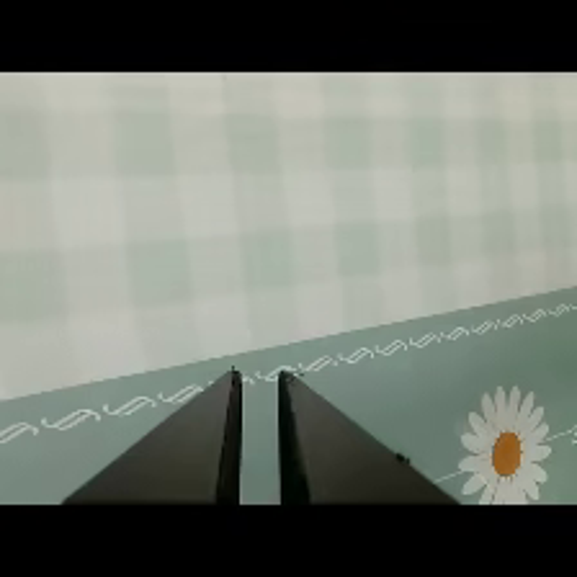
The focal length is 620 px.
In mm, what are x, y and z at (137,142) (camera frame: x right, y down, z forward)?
(-78, -93, 368)

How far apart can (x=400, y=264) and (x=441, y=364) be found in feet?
0.295

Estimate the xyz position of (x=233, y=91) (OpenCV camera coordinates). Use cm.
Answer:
(-2.3, -13.4, 40.0)

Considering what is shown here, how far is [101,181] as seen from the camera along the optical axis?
35.6 centimetres

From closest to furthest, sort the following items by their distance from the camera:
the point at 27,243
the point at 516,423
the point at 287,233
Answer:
the point at 27,243 → the point at 287,233 → the point at 516,423

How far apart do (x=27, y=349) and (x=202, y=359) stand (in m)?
0.104

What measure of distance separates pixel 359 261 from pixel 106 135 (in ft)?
0.646

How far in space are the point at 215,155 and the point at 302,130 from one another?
71 mm

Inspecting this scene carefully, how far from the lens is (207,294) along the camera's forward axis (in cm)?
39.0

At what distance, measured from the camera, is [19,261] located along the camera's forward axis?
1.094 ft

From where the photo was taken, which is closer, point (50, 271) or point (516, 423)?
point (50, 271)

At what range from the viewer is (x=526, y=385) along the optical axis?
21.48 inches

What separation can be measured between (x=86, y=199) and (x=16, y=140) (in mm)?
47

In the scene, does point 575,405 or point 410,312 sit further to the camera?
point 575,405

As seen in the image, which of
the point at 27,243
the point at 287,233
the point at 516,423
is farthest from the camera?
the point at 516,423

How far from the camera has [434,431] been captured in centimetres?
48.9

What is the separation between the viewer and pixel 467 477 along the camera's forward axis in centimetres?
50.8

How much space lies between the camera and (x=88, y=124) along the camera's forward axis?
0.353 metres

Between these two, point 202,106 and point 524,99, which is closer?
point 202,106

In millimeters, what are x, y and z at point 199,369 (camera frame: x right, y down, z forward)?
(-43, 44, 386)

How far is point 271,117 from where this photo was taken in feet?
1.360

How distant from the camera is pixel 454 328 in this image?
0.500m

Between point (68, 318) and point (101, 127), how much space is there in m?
0.111
